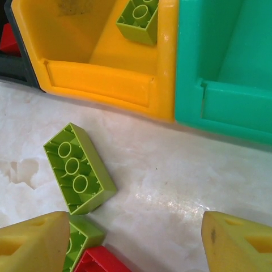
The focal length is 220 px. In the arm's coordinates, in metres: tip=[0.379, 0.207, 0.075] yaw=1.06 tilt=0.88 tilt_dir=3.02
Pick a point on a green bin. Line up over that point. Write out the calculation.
Green bin: at (236, 62)
Spot straight below the gripper: (175, 220)
Offset right in the image ≈ 0.053 m
Offset up in the image ≈ 0.104 m
Image right, in the arm's axes = (cos(yaw), sin(yaw)) = (cos(1.06), sin(1.06)) = (0.489, 0.872)
Image up, in the arm's axes = (-sin(yaw), cos(yaw)) = (-0.872, 0.489)
Move = offset right · image right + offset up · image up = 0.053 · (0.489, 0.872) + 0.104 · (-0.872, 0.489) = (-0.065, 0.097) m
New position = tip + move = (0.379, 0.207) + (-0.065, 0.097) = (0.314, 0.304) m
Distance to move = √((-0.065)² + 0.097²) = 0.117 m
Lined up to begin with (within 0.02 m)? 0.117 ≥ 0.02, so no
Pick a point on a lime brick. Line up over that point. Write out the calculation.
Lime brick: at (79, 169)
Spot straight below the gripper: (175, 220)
Offset right in the image ≈ -0.063 m
Offset up in the image ≈ 0.036 m
Image right, in the arm's axes = (cos(yaw), sin(yaw)) = (cos(1.06), sin(1.06)) = (0.489, 0.872)
Image up, in the arm's axes = (-sin(yaw), cos(yaw)) = (-0.872, 0.489)
Move = offset right · image right + offset up · image up = -0.063 · (0.489, 0.872) + 0.036 · (-0.872, 0.489) = (-0.062, -0.037) m
New position = tip + move = (0.379, 0.207) + (-0.062, -0.037) = (0.317, 0.170) m
Distance to move = √((-0.062)² + (-0.037)²) = 0.072 m
Lined up to begin with (within 0.02 m)? 0.072 ≥ 0.02, so no
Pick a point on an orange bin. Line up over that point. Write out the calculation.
Orange bin: at (100, 82)
Spot straight below the gripper: (175, 220)
Offset right in the image ≈ -0.034 m
Offset up in the image ≈ 0.090 m
Image right, in the arm's axes = (cos(yaw), sin(yaw)) = (cos(1.06), sin(1.06)) = (0.489, 0.872)
Image up, in the arm's axes = (-sin(yaw), cos(yaw)) = (-0.872, 0.489)
Move = offset right · image right + offset up · image up = -0.034 · (0.489, 0.872) + 0.090 · (-0.872, 0.489) = (-0.095, 0.014) m
New position = tip + move = (0.379, 0.207) + (-0.095, 0.014) = (0.284, 0.221) m
Distance to move = √((-0.095)² + 0.014²) = 0.096 m
Lined up to begin with (within 0.02 m)? 0.096 ≥ 0.02, so no
